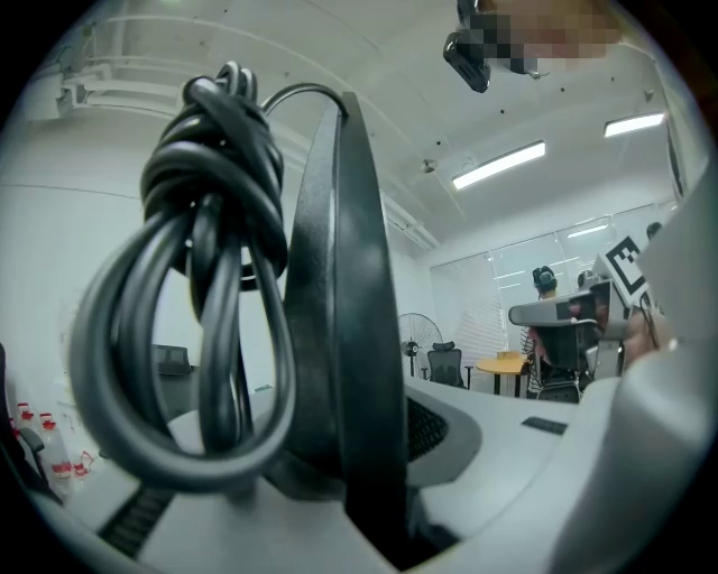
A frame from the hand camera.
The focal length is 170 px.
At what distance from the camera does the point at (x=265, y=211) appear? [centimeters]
5.9 cm.
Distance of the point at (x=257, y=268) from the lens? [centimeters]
6.1 cm.
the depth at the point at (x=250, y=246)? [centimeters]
6.1 cm.
